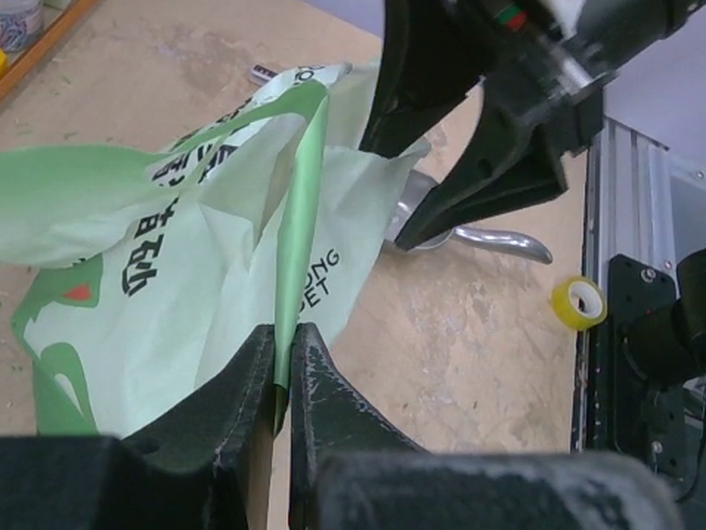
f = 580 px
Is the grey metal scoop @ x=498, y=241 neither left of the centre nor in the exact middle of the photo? Yes.
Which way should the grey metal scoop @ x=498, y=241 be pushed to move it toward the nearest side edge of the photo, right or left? Right.
